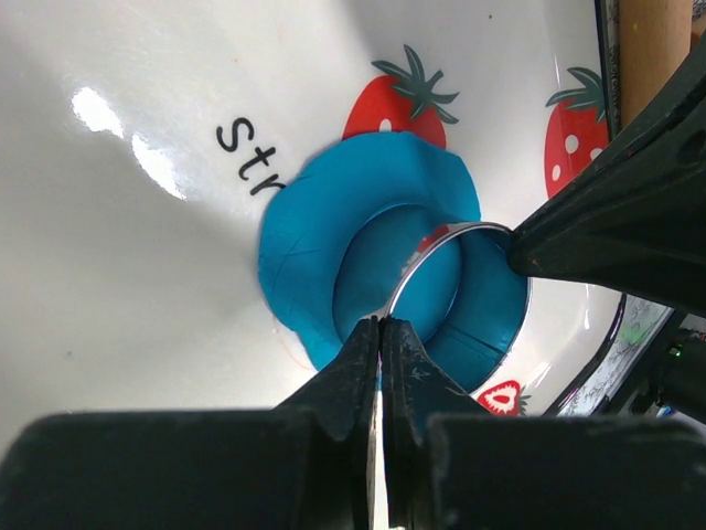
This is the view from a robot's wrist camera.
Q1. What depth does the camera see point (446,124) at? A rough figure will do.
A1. 0.18 m.

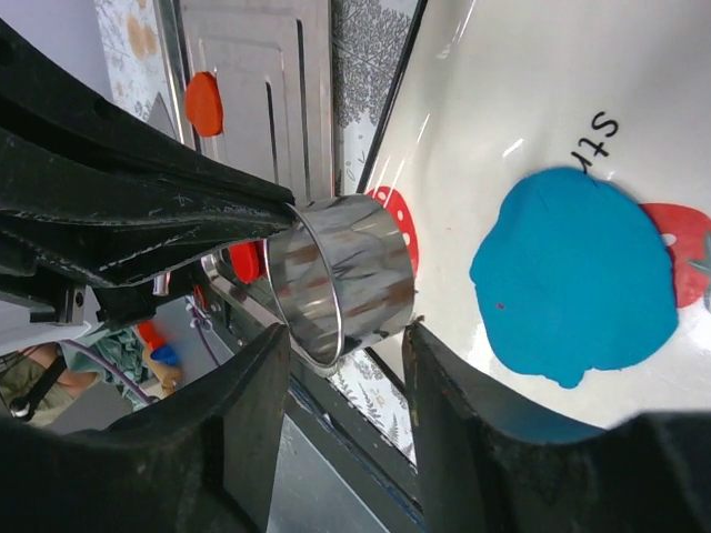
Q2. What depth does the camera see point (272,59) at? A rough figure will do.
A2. 0.36 m.

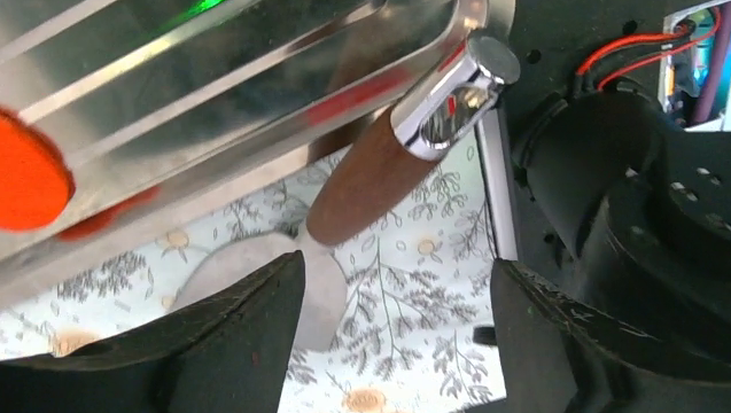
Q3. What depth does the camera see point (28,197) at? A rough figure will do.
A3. 0.21 m.

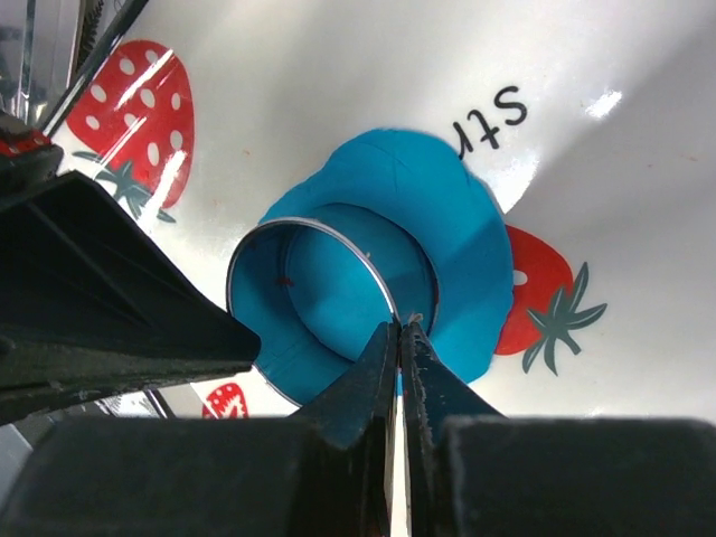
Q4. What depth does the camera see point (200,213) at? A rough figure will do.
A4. 0.21 m.

